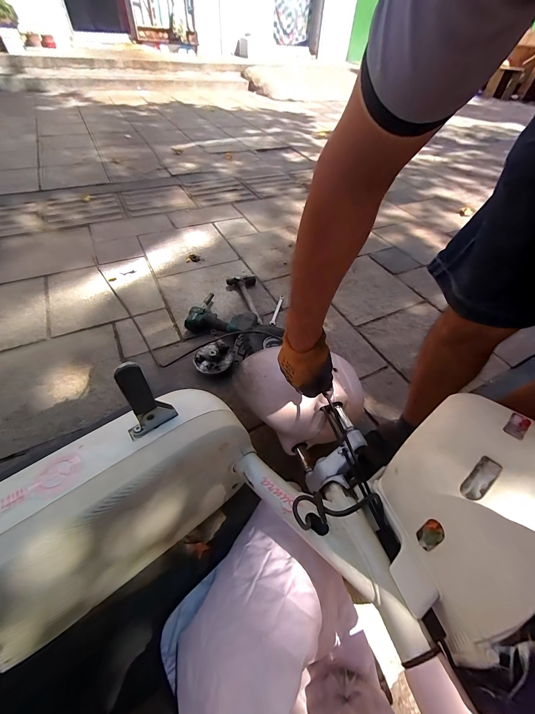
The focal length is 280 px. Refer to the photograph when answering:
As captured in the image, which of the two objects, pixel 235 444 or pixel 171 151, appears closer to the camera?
pixel 235 444

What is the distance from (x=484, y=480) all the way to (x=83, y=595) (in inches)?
25.02

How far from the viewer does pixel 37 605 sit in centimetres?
39.9

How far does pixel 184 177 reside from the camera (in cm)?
199.7

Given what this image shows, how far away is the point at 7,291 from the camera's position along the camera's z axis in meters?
1.084

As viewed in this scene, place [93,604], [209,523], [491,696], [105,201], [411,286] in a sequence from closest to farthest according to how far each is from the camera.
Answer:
[491,696]
[93,604]
[209,523]
[411,286]
[105,201]

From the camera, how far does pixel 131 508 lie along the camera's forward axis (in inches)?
16.64

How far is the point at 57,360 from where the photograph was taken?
2.993 feet

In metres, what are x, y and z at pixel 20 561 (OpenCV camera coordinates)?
(-0.307, 0.254, 0.346)

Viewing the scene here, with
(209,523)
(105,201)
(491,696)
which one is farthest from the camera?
(105,201)

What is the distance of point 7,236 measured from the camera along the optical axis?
4.412 feet

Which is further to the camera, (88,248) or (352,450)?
(88,248)

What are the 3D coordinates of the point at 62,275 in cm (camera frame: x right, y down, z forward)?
(-86.9, -34.7, 118.3)

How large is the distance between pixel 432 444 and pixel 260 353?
0.367 metres

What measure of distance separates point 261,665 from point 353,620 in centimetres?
20.6

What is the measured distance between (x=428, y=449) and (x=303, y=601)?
312 mm

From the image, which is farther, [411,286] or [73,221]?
[73,221]

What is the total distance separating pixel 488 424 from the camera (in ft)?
1.349

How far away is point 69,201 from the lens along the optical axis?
5.438 ft

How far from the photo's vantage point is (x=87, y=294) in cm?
112.1

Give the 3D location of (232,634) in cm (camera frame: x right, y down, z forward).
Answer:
(-5.2, 41.4, 41.3)

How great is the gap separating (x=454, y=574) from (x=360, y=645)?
31.3 cm

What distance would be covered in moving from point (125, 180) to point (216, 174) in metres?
0.636
